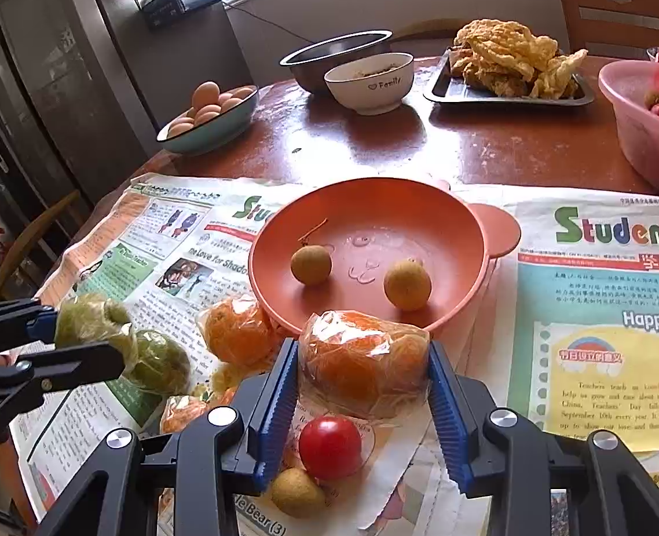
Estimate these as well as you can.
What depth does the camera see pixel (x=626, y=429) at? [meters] 0.11 meters.
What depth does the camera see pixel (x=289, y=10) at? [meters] 1.03 meters.
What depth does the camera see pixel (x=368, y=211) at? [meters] 0.26 meters.
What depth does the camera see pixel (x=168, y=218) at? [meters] 0.38 meters.
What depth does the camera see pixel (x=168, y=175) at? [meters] 0.47 meters.
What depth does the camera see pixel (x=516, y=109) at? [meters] 0.33 meters.
